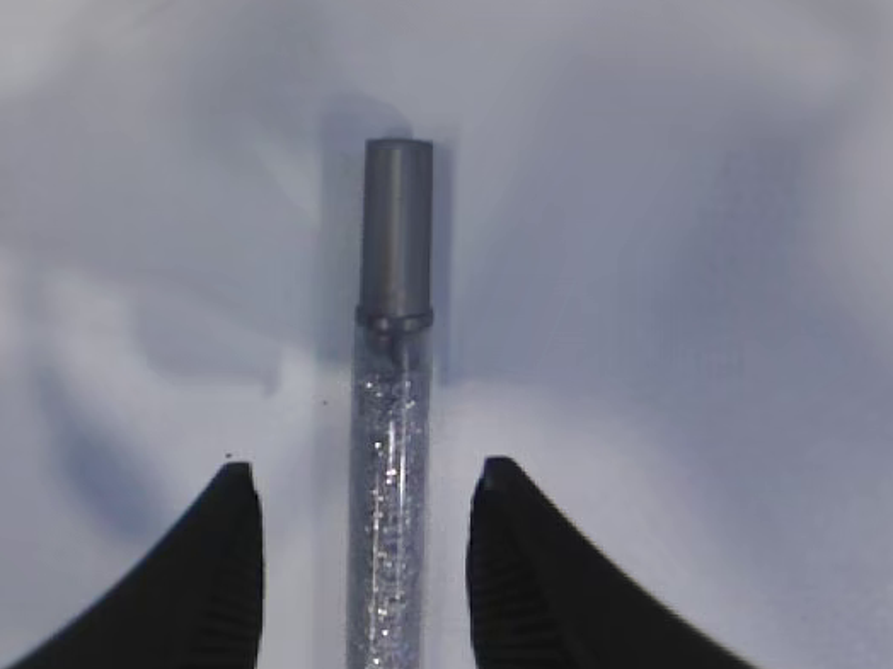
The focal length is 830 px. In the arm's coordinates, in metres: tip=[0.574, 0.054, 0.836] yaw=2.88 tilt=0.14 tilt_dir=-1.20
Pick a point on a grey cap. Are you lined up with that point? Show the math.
Grey cap: at (397, 235)
Where the gripper would land: (370, 400)
Offset right in the picture: about 0.005 m
Offset up in the picture: about 0.029 m
Picture right, in the arm's axes = (cos(yaw), sin(yaw)) = (cos(2.88), sin(2.88)) = (-0.966, 0.259)
Picture up, in the arm's axes = (-sin(yaw), cos(yaw)) = (-0.259, -0.966)
Move = offset right * picture right + offset up * picture up = 0.005 * (-0.966, 0.259) + 0.029 * (-0.259, -0.966) = (-0.012, -0.027) m
Goal = tip + move = (0.574, 0.054) + (-0.012, -0.027) = (0.562, 0.027) m
Distance to move = sqrt((-0.012)^2 + (-0.027)^2) = 0.030 m
Lined up (within 0.02 m)? 0.030 >= 0.02, so no
